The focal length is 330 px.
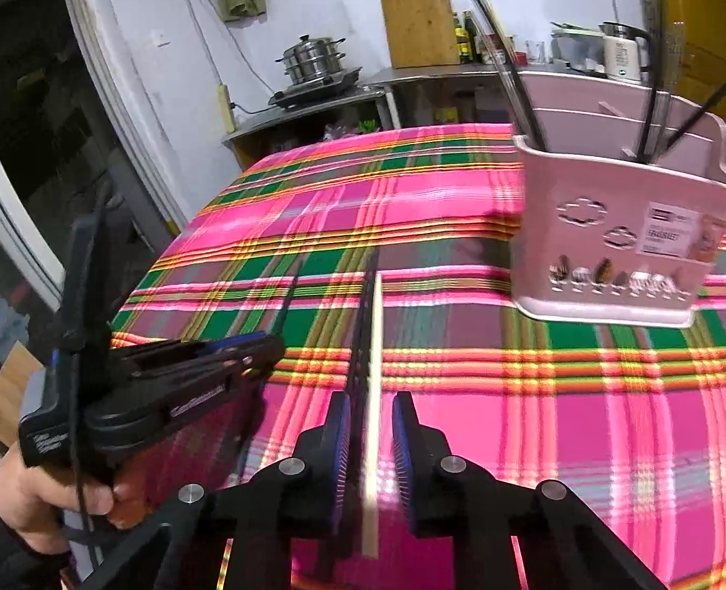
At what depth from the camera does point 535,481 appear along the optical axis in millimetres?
125

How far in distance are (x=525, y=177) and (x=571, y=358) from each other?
0.107 meters

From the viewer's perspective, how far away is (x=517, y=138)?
0.145 meters

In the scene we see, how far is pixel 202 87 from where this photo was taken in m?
1.084

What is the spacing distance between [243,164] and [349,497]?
5.097ft

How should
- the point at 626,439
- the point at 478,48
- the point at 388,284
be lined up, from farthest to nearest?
the point at 478,48 > the point at 388,284 > the point at 626,439

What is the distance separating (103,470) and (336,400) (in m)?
0.118

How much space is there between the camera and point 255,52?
4.374 feet

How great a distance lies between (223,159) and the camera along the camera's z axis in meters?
1.300

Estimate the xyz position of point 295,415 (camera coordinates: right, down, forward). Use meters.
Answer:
(-0.042, 0.074, 0.192)

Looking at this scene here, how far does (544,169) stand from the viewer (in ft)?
0.431

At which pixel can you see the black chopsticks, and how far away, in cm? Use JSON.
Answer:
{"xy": [361, 324], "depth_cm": 23.0}

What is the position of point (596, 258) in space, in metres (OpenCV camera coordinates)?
(0.132, -0.023, 0.153)

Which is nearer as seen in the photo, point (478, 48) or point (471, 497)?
point (471, 497)

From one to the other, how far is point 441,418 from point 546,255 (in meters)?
0.109

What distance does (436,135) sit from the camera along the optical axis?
1.598ft

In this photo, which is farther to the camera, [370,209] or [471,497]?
[370,209]

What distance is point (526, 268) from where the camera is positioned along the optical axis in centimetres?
18.9

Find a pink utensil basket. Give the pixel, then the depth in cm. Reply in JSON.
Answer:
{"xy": [621, 240], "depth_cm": 13.8}
